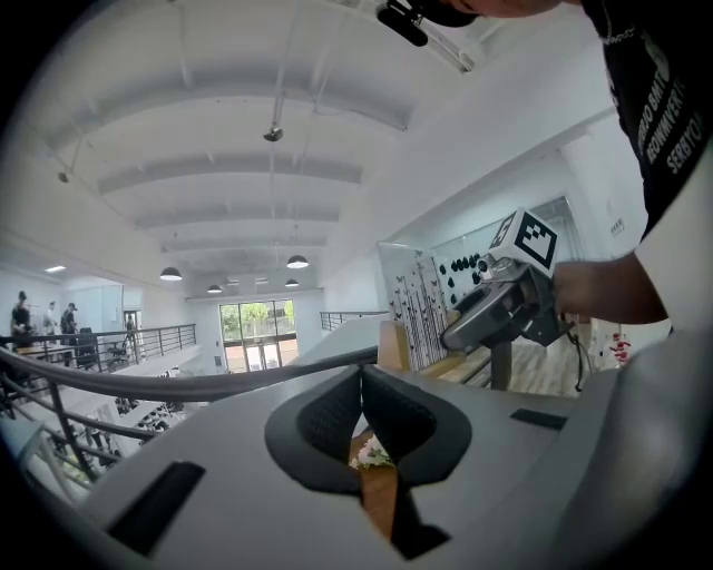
more distant: the spot at pixel column 360, row 203 or the spot at pixel column 489, row 214:
The spot at pixel column 360, row 203.
distance the spot at pixel column 319, row 281 to the spot at pixel column 228, row 166:
4.62 meters.
the spot at pixel column 211, row 249 camera range:
4.07 meters.
proximity winner the spot at pixel column 319, row 281 vs the spot at pixel column 375, row 334:
The spot at pixel column 375, row 334.
closest between the spot at pixel column 237, row 200 and the spot at pixel column 228, row 166:
The spot at pixel column 228, row 166.
